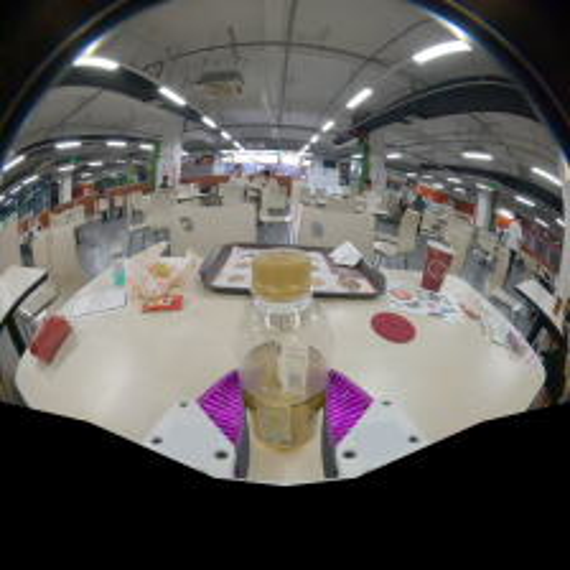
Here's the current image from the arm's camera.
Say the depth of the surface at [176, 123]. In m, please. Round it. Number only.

4.64

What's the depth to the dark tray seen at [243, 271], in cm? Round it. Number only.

52

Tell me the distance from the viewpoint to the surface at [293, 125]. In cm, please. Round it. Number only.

569

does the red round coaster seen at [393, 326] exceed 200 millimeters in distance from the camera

Yep.

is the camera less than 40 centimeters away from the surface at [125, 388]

Yep.

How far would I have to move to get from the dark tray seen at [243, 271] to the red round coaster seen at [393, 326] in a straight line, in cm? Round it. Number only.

35

